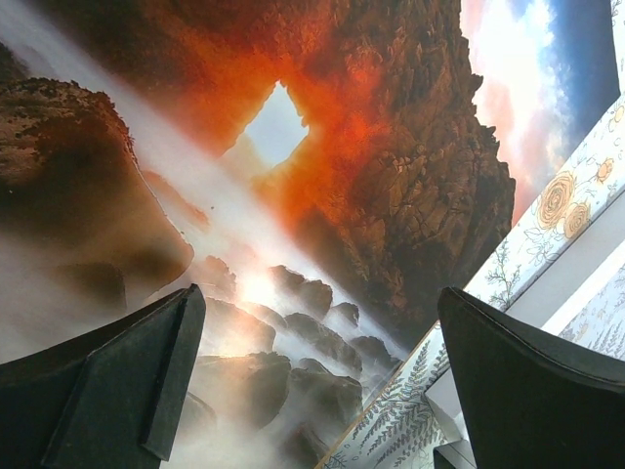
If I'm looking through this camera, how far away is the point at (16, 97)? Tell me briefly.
Around 11 cm.

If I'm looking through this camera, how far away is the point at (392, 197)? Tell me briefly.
Around 19 cm.

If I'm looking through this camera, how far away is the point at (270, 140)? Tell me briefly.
Around 15 cm.

